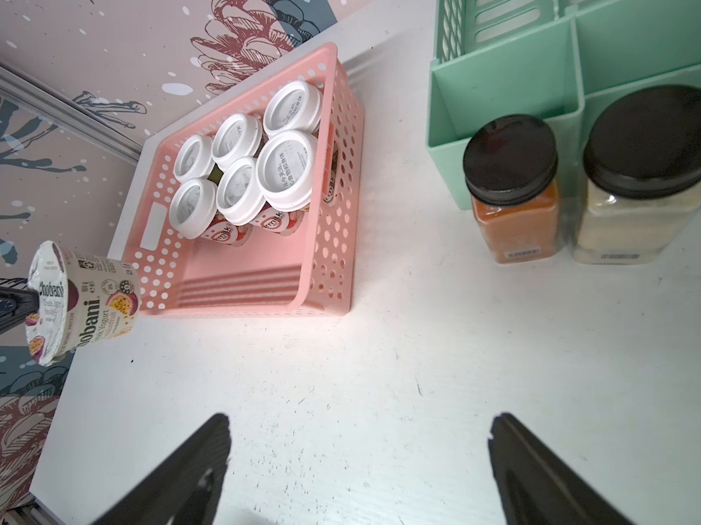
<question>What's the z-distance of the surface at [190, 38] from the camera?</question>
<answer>52.5 cm</answer>
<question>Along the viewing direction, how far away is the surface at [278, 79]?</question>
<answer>34.3 cm</answer>
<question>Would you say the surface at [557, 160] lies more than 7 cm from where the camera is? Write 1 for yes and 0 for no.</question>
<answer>1</answer>
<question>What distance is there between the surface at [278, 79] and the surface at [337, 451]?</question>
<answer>36.9 cm</answer>
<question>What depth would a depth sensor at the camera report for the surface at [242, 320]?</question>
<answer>36.8 cm</answer>
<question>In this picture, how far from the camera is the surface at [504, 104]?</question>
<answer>22.6 cm</answer>
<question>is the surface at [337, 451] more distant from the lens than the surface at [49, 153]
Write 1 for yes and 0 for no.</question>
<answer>0</answer>
